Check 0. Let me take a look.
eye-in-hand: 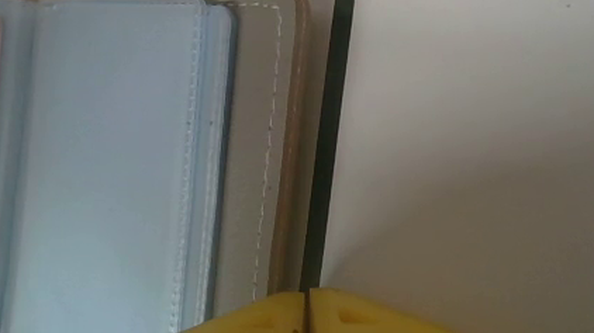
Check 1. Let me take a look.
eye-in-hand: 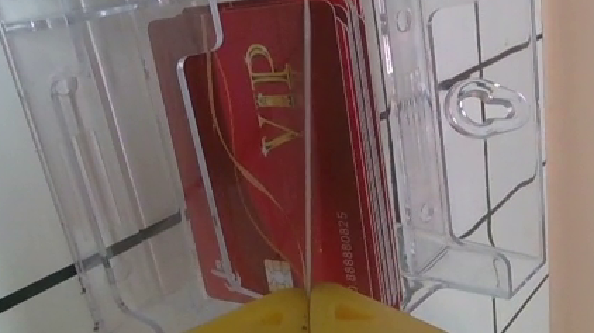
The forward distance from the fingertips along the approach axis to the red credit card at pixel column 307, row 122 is 4.8 cm.
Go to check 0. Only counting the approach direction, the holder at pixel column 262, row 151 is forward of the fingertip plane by 1.2 cm.
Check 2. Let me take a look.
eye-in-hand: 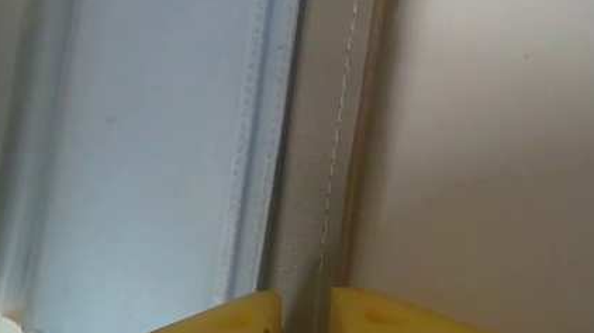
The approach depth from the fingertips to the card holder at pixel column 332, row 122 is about 1.4 cm.
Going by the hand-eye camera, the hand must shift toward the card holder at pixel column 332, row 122 up.
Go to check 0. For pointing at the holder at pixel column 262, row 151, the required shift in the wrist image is up.
